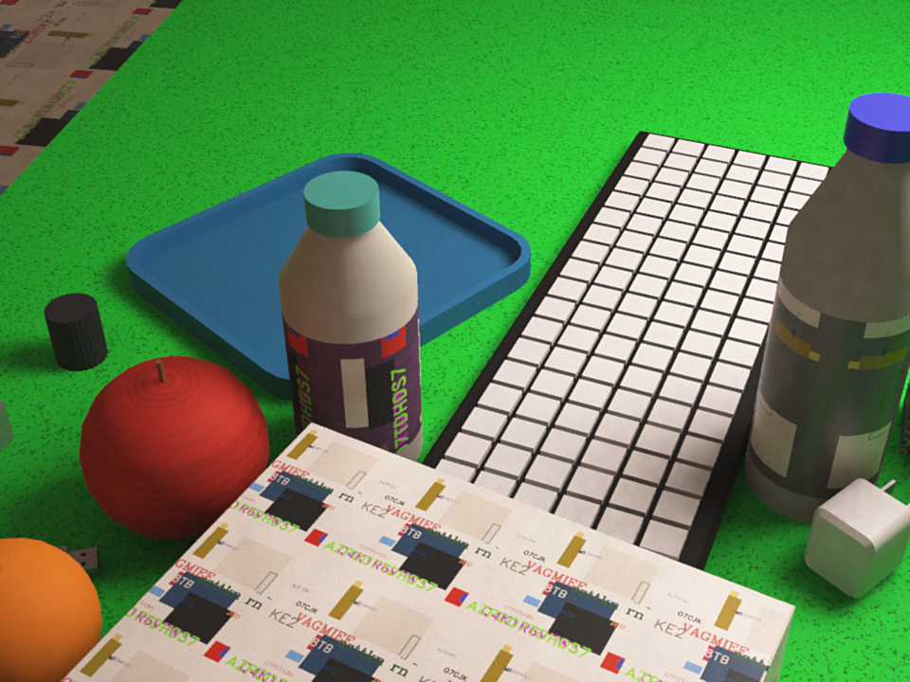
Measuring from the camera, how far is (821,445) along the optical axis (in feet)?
1.67

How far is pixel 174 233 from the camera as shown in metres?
0.70

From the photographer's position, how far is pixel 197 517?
500 millimetres

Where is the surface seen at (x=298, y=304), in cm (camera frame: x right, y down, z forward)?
(-6.4, -1.5, 50.3)

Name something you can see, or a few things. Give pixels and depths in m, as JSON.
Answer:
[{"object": "bottle", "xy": [838, 322], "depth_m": 0.473}, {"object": "cap", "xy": [76, 332], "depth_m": 0.609}]

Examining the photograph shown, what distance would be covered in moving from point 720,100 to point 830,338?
1.343 ft

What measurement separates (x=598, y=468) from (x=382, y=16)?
542mm

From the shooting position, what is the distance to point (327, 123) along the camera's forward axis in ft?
2.73

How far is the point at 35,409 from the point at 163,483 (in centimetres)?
14.5

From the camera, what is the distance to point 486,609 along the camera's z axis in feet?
1.40

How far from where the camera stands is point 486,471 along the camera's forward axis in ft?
1.78

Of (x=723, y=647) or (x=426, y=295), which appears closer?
(x=723, y=647)

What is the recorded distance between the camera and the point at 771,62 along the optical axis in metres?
0.90

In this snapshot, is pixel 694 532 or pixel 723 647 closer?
pixel 723 647

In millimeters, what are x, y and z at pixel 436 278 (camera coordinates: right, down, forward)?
(-10, -35, 681)

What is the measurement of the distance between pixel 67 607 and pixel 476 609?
146 mm

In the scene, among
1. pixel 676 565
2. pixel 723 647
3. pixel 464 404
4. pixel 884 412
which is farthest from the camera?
pixel 464 404

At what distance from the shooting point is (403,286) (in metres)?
0.51
